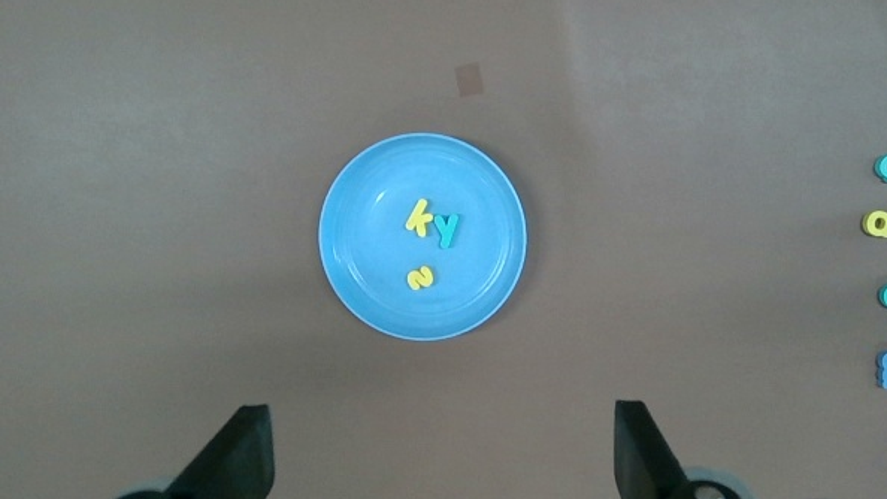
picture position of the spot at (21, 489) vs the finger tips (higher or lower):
lower
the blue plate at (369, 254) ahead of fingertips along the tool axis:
0.40 m
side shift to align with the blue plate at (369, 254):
0.10 m to the left
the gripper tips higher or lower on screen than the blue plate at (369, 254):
lower
